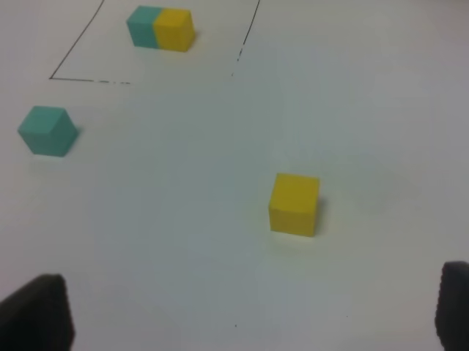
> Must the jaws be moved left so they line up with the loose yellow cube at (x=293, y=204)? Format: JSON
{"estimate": false}
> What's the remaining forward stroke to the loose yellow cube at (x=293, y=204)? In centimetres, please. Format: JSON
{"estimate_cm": 24.5}
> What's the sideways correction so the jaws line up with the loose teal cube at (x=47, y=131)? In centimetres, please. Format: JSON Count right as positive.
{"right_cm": -18.8}
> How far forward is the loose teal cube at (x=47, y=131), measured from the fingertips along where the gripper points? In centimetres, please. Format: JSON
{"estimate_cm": 36.0}
